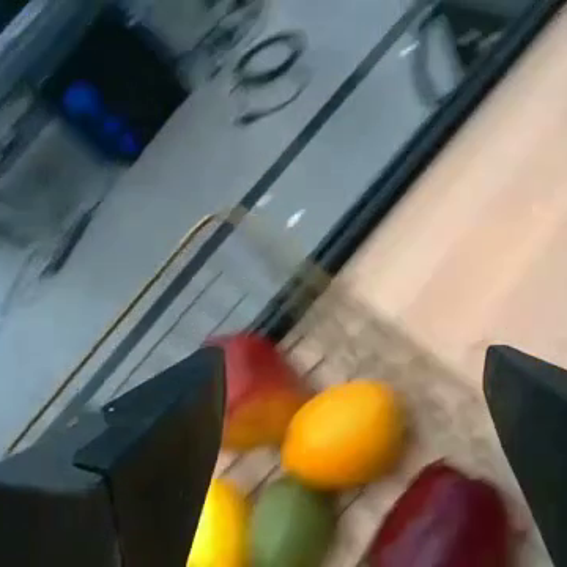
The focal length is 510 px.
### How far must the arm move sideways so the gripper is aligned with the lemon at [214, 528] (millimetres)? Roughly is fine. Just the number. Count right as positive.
-67

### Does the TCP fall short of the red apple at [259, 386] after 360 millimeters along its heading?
no

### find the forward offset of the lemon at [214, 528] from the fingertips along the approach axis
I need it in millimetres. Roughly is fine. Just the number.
140

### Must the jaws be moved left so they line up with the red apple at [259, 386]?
yes

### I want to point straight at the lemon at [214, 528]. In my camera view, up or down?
down

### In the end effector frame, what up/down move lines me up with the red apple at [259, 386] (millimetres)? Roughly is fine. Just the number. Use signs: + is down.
+103

